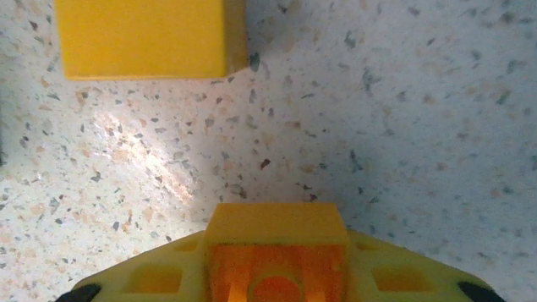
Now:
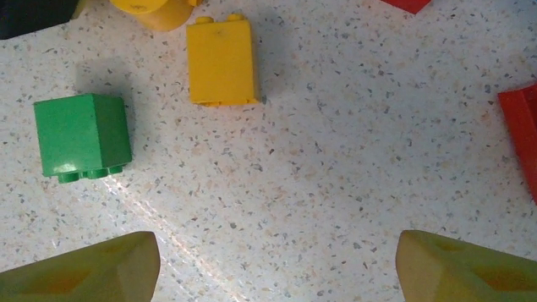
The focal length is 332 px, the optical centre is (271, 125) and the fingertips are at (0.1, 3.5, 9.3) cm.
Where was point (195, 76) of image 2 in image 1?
[71, 19]
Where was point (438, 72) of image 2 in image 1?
out of view
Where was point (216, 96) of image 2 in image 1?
[127, 69]
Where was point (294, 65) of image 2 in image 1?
out of view
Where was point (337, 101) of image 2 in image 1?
[405, 73]
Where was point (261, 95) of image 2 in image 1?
[249, 52]
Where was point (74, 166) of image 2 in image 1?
out of view
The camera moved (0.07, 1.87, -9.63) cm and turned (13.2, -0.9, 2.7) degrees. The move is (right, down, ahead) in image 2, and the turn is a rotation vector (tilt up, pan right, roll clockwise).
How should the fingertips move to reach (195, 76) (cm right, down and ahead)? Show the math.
In image 1: (71, 19)
Lens distortion: small
Without the rotation = (71, 19) rotated by (-13.2, 0.9, -2.7) degrees = (83, 108)
Shift in x = 83 - 195 = -112 px
Pixels from centre = 83 - 271 = -188 px
Depth = (focal length * move right - pixels from centre * move ahead) / shift = (332 * 0.07 - (-188) * (-9.63)) / (-112) = (23.24 - 1810.44) / (-112) = -1787.2 / (-112) = 16.0 cm
Right of the camera = (x - centre x) * depth / focal length = (195 - 271) * 16.0 / 332 = -3.7 cm
Down from the camera = (y - centre y) * depth / focal length = (76 - 125) * 16.0 / 332 = -2.4 cm
From the fingertips = (right, down, depth) - fingertips = (-3.7, -2.4, 16.0) - (0.1, 3.5, 9.3) = (-3.8, -5.9, 6.7) cm
Between the fingers? no
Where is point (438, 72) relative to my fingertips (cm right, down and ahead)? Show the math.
In image 1: out of view, so can't triangulate
Estimated depth ≈ 18.3 cm
Right of the camera = (x - centre x) * depth / focal length = (438 - 271) * 18.3 / 332 = 9.2 cm
Down from the camera = (y - centre y) * depth / focal length = (72 - 125) * 18.3 / 332 = -2.9 cm
From the fingertips = (right, down, depth) - fingertips = (9.2, -2.9, 18.3) - (0.1, 3.5, 9.3) = (9.1, -6.4, 9.0) cm
Between the fingers? no
